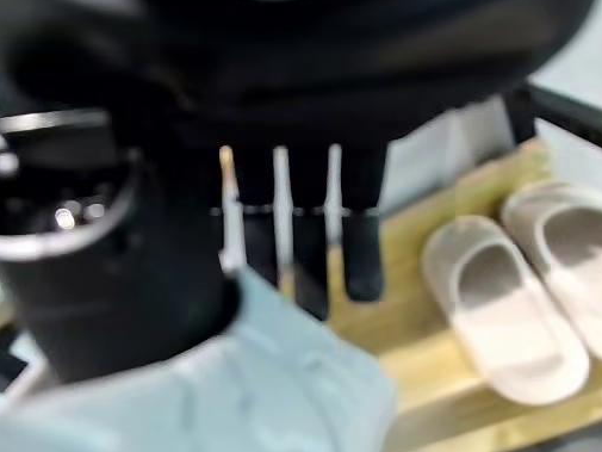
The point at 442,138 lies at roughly 46.2 centimeters from the camera.
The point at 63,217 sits 6.2 centimeters from the camera.
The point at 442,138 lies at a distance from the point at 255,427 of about 46.4 centimeters.
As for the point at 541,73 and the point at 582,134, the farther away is the point at 541,73.
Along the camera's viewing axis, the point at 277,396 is 7.1 centimeters out.
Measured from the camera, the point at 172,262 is 6.7 centimeters away.
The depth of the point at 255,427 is 6.5 centimeters.
